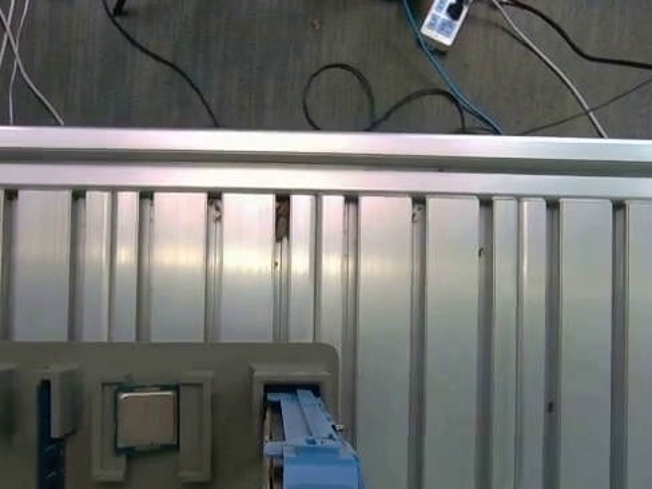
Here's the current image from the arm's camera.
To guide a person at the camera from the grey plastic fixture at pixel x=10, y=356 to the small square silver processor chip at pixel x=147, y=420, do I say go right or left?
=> right
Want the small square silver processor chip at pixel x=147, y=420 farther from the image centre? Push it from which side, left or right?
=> right
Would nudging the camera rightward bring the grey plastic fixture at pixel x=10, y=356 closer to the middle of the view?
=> no
